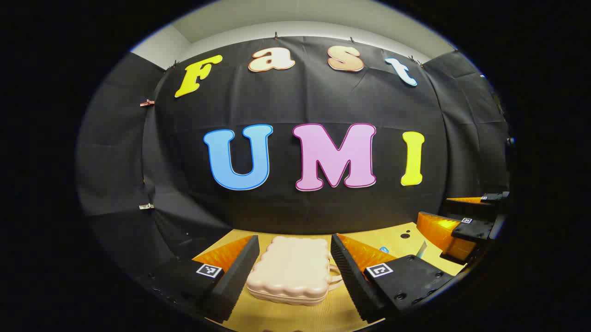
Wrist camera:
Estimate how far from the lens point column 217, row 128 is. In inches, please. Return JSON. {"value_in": 23.5}
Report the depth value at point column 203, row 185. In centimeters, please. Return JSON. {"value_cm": 66.8}
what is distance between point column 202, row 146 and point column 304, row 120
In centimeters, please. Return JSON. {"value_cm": 50.0}
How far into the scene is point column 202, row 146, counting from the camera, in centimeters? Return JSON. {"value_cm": 60.8}
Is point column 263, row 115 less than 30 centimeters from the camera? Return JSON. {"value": false}
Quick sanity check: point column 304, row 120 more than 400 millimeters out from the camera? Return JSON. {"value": true}
